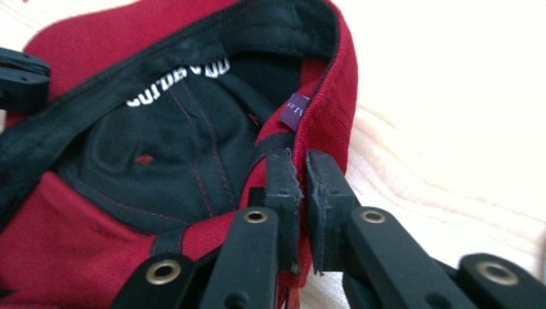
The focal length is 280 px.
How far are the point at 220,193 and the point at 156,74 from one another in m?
0.104

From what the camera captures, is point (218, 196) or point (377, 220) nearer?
point (377, 220)

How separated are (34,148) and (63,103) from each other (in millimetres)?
32

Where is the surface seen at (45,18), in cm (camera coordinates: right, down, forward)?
(-20.3, -12.1, 24.9)

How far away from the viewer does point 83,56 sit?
0.199 m

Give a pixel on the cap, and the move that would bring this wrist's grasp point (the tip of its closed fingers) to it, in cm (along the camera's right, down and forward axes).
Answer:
[193, 116], offset (-5.6, -2.9, 5.5)

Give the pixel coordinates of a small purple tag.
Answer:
(295, 111)

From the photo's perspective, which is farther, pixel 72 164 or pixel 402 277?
pixel 72 164

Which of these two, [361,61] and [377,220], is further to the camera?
[361,61]

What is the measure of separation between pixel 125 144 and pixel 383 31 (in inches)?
7.08

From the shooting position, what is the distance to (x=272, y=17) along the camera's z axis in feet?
0.534

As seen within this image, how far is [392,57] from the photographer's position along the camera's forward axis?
0.579 feet

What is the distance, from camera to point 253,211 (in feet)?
0.232

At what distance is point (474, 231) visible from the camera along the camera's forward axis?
0.405ft

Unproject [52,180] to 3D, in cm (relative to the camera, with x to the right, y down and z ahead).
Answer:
(-12.5, 1.5, 15.7)

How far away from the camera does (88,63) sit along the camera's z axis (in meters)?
0.195

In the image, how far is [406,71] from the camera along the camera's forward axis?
0.557 feet

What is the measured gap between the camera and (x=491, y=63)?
6.50 inches
